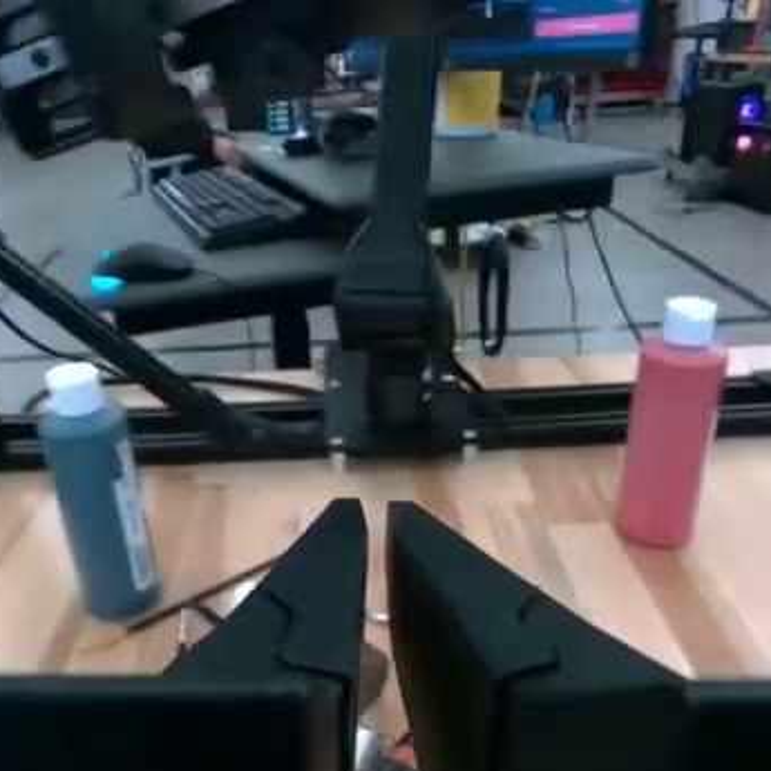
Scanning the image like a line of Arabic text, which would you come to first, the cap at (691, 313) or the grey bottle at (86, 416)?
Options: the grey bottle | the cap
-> the cap
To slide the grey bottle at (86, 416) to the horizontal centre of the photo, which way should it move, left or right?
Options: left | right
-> right
